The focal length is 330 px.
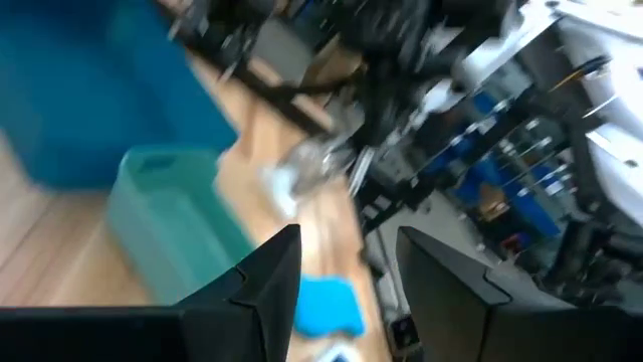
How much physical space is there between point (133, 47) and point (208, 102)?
14.4 centimetres

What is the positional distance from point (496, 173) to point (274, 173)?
5.269 meters

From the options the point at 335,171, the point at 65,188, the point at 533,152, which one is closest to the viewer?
the point at 65,188

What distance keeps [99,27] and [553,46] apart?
20.184 feet

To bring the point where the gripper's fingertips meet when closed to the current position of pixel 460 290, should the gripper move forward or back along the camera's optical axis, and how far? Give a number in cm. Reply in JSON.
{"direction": "back", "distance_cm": 4.2}

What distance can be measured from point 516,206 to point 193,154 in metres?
5.419

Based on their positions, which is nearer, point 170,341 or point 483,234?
point 170,341

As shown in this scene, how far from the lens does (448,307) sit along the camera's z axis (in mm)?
72

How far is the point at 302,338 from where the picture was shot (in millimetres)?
332

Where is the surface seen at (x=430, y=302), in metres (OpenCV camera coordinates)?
(0.027, 0.030, 0.081)

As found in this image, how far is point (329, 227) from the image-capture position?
515 millimetres

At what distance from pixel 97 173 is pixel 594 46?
598.7cm

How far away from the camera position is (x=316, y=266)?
1.407 ft

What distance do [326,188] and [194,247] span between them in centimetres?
32.7

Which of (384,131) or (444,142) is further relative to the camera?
(444,142)

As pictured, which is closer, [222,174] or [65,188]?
[65,188]

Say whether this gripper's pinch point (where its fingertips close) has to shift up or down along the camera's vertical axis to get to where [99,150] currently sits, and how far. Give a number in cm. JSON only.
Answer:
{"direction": "up", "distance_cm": 4.3}

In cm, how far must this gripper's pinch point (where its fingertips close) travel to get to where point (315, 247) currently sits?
35.3

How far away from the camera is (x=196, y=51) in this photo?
56.7 cm

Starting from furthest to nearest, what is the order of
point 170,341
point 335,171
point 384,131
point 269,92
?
point 269,92, point 335,171, point 384,131, point 170,341

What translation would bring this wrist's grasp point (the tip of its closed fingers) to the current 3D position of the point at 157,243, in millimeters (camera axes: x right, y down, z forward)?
(-126, 23, 116)

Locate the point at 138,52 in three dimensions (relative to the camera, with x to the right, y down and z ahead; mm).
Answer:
(-236, -167, 410)

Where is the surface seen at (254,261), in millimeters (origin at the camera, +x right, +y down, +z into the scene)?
(-16, 18, 76)

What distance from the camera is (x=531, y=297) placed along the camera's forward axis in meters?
0.061

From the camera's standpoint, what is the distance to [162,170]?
0.954 feet

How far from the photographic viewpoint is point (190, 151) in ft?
0.973

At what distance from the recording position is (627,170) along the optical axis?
14.177ft
